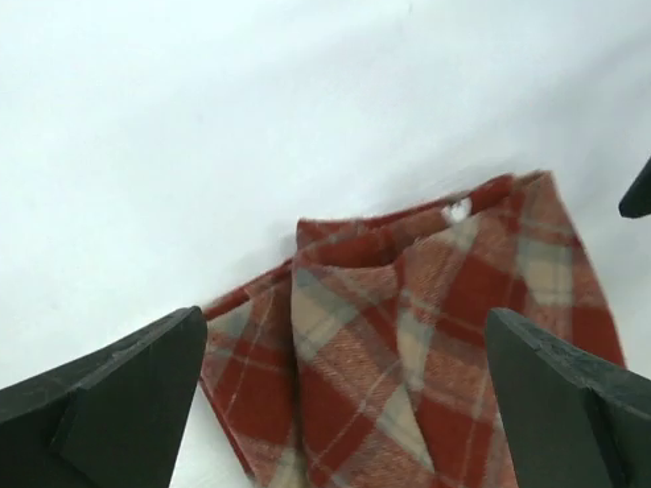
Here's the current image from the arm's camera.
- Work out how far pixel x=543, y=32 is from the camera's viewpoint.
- 0.415 meters or so.
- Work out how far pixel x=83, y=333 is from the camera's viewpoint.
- 0.311 meters or so.
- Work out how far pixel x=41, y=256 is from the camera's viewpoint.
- 0.317 meters or so.
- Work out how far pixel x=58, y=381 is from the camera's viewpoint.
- 0.095 meters or so.
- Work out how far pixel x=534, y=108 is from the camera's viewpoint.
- 0.396 meters or so.
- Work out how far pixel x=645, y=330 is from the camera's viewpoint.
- 0.371 meters or so.
